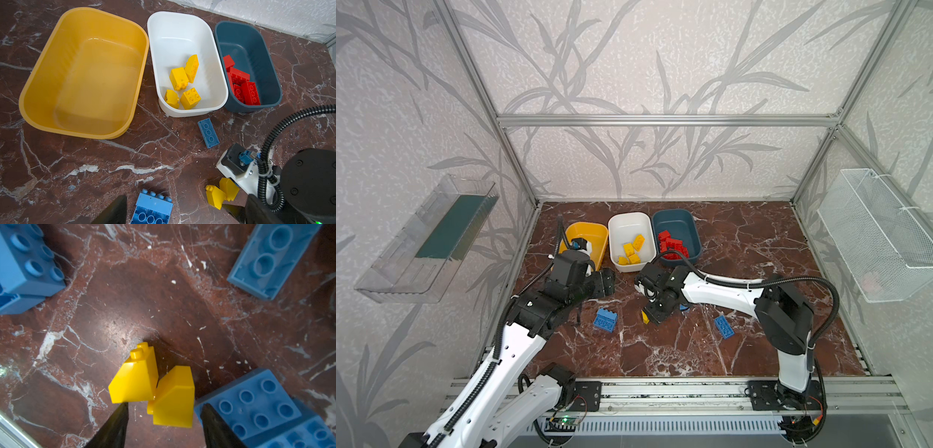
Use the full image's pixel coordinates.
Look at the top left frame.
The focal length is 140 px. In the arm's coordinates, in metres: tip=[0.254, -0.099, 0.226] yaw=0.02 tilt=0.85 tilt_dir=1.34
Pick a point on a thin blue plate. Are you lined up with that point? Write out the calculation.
Thin blue plate: at (208, 132)
Where the gripper would land if lowered vertically: (154, 187)
Offset right in the image ≈ 0.118 m
Offset up in the image ≈ 0.113 m
Image right, in the arm's axes = (cos(yaw), sin(yaw)) = (cos(0.02), sin(0.02)) = (1.000, 0.020)
Image up, in the arm's axes = (-sin(yaw), cos(yaw)) = (-0.020, 1.000)
Move = offset right * image right + offset up * image up = 0.118 * (1.000, 0.020) + 0.113 * (-0.020, 1.000) = (0.116, 0.115) m
Target = tip + move = (0.254, -0.099) + (0.116, 0.115) = (0.370, 0.016) m
Length of the move = sqrt(0.116^2 + 0.115^2) = 0.163 m
Lined up (within 0.02 m)? 0.163 >= 0.02, so no
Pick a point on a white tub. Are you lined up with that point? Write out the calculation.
White tub: at (177, 34)
Where the gripper would land if lowered vertically: (154, 187)
Offset right in the image ≈ 0.033 m
Offset up in the image ≈ 0.366 m
Image right, in the arm's axes = (cos(yaw), sin(yaw)) = (cos(0.02), sin(0.02)) = (1.000, 0.020)
Image up, in the arm's axes = (-sin(yaw), cos(yaw)) = (-0.020, 1.000)
Move = offset right * image right + offset up * image up = 0.033 * (1.000, 0.020) + 0.366 * (-0.020, 1.000) = (0.026, 0.367) m
Target = tip + move = (0.254, -0.099) + (0.026, 0.367) = (0.280, 0.268) m
Length of the move = sqrt(0.026^2 + 0.367^2) = 0.368 m
Lined up (within 0.02 m)? 0.368 >= 0.02, so no
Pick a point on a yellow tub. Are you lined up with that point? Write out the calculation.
Yellow tub: at (88, 83)
Where the gripper would land if lowered vertically: (154, 187)
Offset right in the image ≈ -0.154 m
Offset up in the image ≈ 0.195 m
Image right, in the arm's axes = (cos(yaw), sin(yaw)) = (cos(0.02), sin(0.02)) = (1.000, 0.020)
Image up, in the arm's axes = (-sin(yaw), cos(yaw)) = (-0.020, 1.000)
Move = offset right * image right + offset up * image up = -0.154 * (1.000, 0.020) + 0.195 * (-0.020, 1.000) = (-0.158, 0.192) m
Target = tip + move = (0.254, -0.099) + (-0.158, 0.192) = (0.096, 0.093) m
Length of the move = sqrt((-0.158)^2 + 0.192^2) = 0.249 m
Lined up (within 0.02 m)? 0.249 >= 0.02, so no
